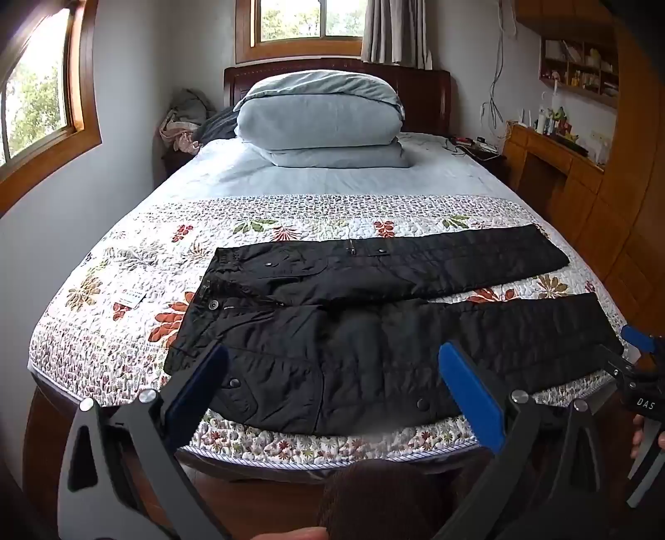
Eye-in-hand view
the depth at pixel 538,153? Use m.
1.53
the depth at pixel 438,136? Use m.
1.69
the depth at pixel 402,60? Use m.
1.37
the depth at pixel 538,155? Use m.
1.53
